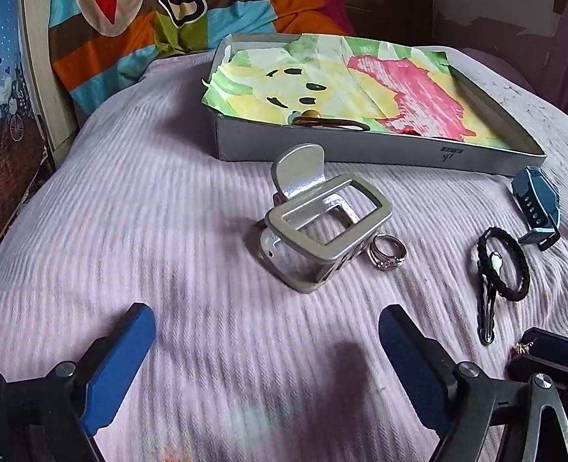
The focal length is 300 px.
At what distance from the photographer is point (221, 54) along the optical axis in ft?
0.937

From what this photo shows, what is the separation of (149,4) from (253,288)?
1.227 meters

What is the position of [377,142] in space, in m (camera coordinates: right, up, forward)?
(0.066, 0.061, 0.197)

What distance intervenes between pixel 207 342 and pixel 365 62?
393 mm

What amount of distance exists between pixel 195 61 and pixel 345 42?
217 mm

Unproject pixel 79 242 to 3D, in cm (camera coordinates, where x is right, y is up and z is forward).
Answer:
(-9.0, -0.6, 11.0)

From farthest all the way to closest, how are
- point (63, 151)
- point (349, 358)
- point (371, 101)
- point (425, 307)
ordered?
point (63, 151)
point (371, 101)
point (425, 307)
point (349, 358)

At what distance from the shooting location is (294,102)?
0.269m

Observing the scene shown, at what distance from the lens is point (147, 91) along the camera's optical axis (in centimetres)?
31.4

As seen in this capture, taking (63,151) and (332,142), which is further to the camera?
(63,151)

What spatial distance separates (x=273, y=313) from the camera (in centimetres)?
11.7

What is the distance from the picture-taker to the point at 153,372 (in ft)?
0.283

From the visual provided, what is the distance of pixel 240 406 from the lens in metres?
0.087

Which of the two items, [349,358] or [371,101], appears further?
[371,101]

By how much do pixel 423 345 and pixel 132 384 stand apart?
96 millimetres

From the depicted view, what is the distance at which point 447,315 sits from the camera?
13.2 cm

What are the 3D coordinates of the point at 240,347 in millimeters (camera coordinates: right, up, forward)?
(-15, -42, 102)

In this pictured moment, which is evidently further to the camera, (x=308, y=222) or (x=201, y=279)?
(x=308, y=222)

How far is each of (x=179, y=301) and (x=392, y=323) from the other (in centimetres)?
8.0

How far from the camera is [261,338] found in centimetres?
10.8

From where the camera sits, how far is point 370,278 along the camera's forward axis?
0.142 metres

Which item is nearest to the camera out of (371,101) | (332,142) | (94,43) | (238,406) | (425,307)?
(238,406)

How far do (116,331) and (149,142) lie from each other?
0.481 ft
